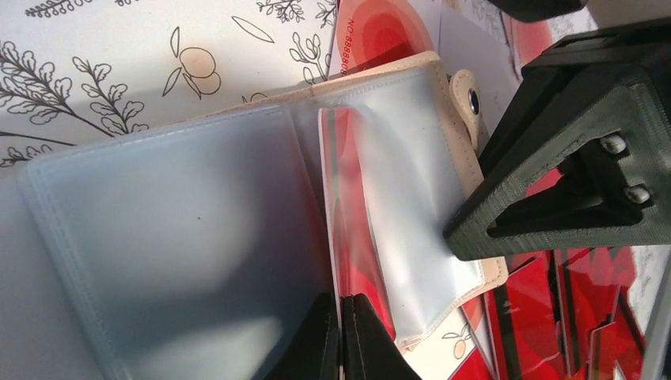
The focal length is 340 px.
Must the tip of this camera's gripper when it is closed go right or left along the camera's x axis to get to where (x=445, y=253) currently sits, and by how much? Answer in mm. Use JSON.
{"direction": "right", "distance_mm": 41}

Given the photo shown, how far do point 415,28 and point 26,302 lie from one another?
0.514 ft

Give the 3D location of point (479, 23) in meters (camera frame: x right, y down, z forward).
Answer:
(0.075, -0.088, 0.180)

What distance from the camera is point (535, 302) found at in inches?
7.09

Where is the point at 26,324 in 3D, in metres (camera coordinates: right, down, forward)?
(-0.063, 0.027, 0.068)

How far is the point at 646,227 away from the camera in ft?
0.377

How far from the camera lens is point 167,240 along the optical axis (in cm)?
7.9

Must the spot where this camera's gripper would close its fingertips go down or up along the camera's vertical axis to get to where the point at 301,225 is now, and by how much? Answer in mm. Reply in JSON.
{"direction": "up", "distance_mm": 24}

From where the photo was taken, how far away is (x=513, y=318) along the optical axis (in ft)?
0.549

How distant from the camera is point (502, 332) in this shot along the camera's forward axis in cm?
16.2

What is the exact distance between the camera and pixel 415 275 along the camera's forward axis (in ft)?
0.418

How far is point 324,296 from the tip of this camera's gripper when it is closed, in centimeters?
1.1

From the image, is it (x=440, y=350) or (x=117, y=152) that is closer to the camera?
(x=117, y=152)

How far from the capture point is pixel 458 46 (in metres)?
0.166

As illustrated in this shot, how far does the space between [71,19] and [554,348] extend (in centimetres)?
24.9

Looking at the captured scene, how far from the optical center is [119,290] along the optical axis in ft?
0.247

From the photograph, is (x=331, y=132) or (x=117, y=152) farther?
(x=331, y=132)

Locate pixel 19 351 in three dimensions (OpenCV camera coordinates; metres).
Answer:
(-0.063, 0.032, 0.067)

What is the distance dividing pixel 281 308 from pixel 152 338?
0.032 metres

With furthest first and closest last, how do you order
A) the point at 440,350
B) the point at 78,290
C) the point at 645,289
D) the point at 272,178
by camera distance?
the point at 645,289 > the point at 440,350 > the point at 272,178 > the point at 78,290

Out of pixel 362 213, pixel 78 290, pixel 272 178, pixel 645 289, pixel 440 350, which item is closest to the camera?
pixel 78 290

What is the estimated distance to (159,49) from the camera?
0.089 m

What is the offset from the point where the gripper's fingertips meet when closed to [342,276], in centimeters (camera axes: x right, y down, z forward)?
(0.0, -0.8, 0.9)

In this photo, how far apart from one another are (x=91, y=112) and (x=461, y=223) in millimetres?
119

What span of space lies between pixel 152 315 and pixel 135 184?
30mm

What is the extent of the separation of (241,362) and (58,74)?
0.269ft

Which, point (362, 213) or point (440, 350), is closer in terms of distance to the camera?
point (362, 213)
